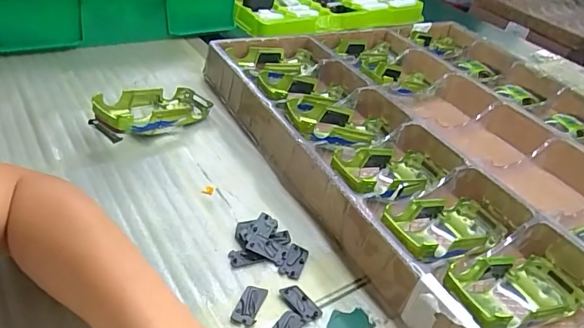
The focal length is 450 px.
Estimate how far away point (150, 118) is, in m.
0.474
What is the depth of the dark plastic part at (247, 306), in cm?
33.3
